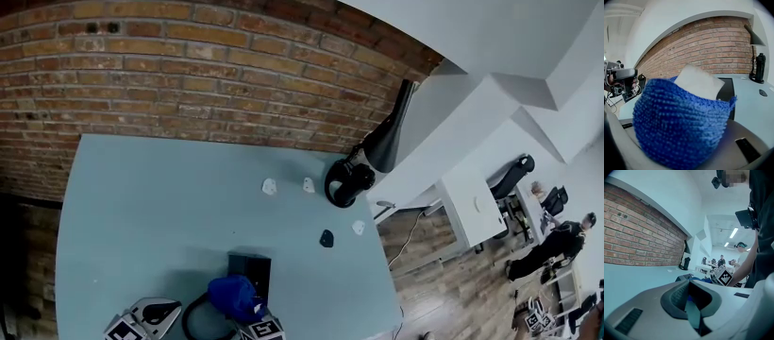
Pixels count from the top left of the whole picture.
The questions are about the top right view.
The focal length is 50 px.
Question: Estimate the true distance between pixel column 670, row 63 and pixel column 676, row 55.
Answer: 169 millimetres

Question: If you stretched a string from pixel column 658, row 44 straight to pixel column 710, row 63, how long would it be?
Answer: ~932 millimetres

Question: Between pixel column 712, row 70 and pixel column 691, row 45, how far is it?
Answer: I get 405 millimetres.

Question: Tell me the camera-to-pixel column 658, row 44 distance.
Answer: Roughly 646 millimetres.

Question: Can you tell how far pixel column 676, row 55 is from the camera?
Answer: Depth: 641 millimetres.

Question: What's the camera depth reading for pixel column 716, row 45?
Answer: About 429 millimetres.

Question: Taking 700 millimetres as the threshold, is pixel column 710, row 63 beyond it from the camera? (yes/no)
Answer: no

